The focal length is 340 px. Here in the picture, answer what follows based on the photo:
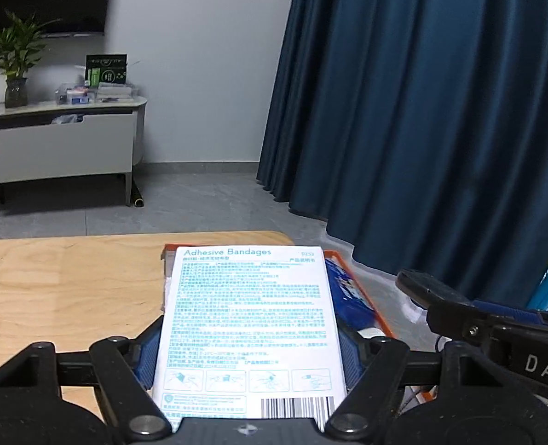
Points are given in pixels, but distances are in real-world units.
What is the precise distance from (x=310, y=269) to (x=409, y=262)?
3.674 feet

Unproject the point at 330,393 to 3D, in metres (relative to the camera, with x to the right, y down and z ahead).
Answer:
(0.020, 0.059, 0.108)

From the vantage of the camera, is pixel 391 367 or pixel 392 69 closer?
pixel 391 367

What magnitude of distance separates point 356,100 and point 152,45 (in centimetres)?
97.3

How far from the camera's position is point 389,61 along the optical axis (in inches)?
44.48

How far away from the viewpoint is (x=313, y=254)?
0.518ft

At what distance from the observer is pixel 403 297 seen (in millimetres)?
1170

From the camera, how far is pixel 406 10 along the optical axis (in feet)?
3.359

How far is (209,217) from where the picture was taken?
4.722ft

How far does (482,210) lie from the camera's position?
2.954 feet

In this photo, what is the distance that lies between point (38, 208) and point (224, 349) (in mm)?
1472

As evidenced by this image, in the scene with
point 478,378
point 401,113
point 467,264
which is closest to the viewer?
point 478,378

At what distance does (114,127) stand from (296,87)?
83.9 centimetres

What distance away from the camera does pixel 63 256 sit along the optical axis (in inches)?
15.77

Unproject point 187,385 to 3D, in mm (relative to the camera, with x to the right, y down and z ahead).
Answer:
(-29, 56, 105)

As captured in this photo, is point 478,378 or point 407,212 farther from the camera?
point 407,212

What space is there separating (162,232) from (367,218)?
781 millimetres

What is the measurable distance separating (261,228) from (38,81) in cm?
125.7

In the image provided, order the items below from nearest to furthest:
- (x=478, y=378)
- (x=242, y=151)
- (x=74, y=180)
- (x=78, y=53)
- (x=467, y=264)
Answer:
(x=478, y=378) < (x=467, y=264) < (x=78, y=53) < (x=74, y=180) < (x=242, y=151)

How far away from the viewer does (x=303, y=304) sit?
13.6 centimetres

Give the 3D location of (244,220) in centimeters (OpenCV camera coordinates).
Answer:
(-12.7, -1.0, 147.5)

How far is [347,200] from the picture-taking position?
4.537 feet

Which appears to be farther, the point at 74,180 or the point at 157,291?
the point at 74,180
